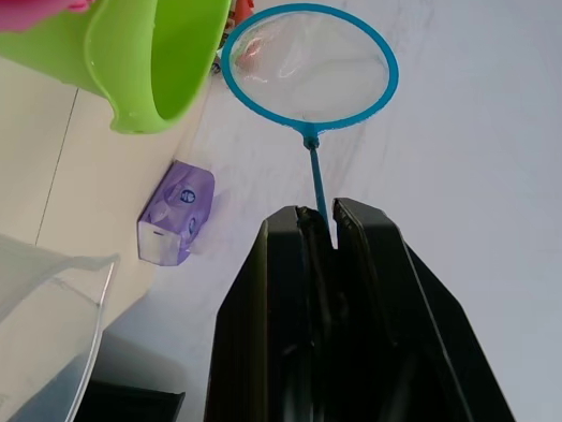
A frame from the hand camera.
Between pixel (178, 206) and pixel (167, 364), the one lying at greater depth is pixel (167, 364).
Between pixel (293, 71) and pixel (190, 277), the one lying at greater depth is pixel (190, 277).
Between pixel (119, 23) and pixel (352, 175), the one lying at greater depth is pixel (352, 175).
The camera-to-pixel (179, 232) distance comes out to 58.3 centimetres.
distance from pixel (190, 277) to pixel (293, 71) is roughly 62.3 centimetres
